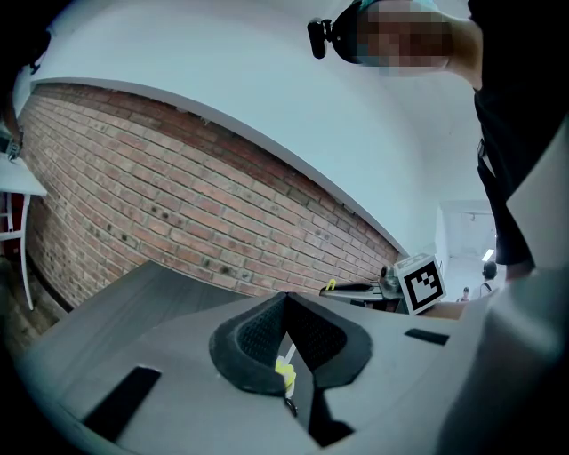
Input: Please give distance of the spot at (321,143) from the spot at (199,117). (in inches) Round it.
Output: 24 in.
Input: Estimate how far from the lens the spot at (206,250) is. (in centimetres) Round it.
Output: 54 cm.
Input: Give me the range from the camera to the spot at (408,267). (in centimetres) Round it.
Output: 14 cm.
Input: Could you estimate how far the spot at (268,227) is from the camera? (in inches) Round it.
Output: 25 in.
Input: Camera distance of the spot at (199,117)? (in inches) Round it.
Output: 19 in.
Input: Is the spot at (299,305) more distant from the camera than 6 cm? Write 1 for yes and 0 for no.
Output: 1
